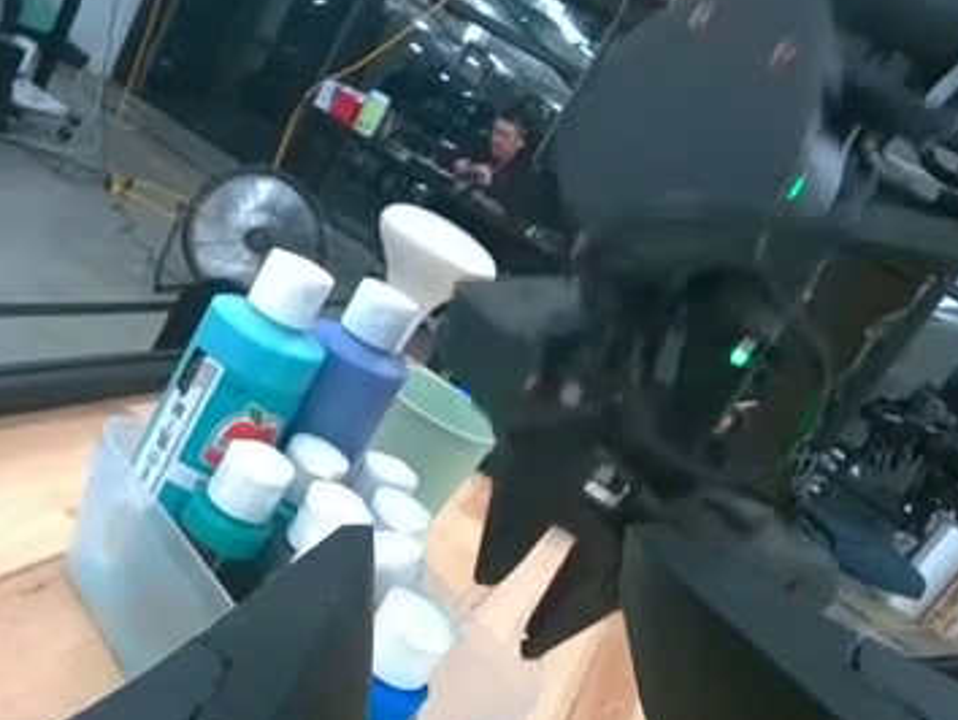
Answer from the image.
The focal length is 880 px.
Width across the cap @ 293,282, please.
(1) 2.0 in
(2) 3.8 in
(3) 1.0 in
Answer: 3
distance camera the bottle @ 255,355
(1) 13.1 in
(2) 3.3 in
(3) 6.6 in
(4) 25.8 in
Answer: 1
